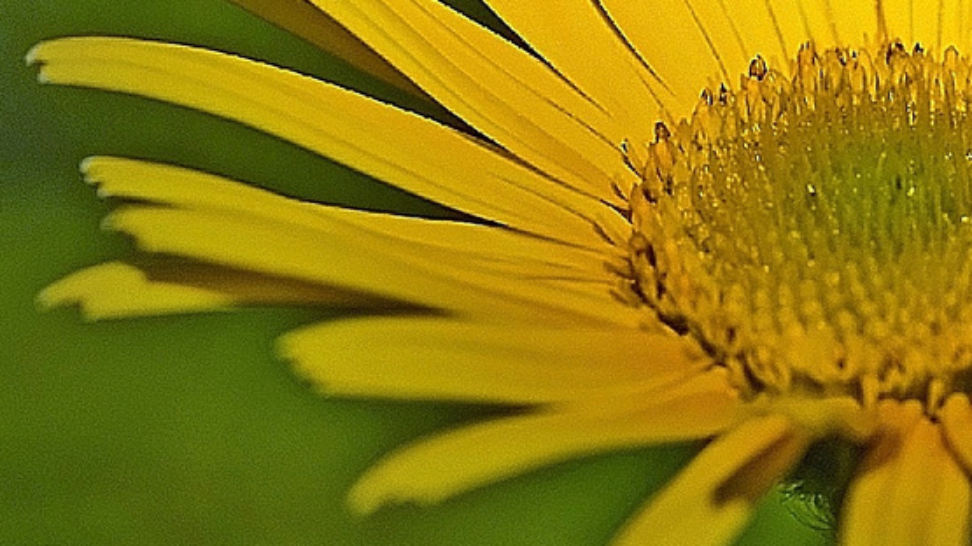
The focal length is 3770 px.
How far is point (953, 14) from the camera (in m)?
0.131
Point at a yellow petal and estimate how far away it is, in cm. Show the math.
Pixel: (328, 126)
Edges: (41, 42), (599, 209)
Apparent size = √((599 − 41)² + (209 − 42)²) = 582 px
Real size ≈ 1.8 cm
Depth = focal length × real size / apparent size = 3770 × 1.8 / 582 = 11.7 cm
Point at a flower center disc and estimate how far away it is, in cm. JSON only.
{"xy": [876, 221], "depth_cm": 11.5}
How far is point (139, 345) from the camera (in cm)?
11.7
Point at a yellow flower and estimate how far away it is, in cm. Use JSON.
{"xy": [864, 93], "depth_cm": 12.5}
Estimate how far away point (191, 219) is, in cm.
10.5
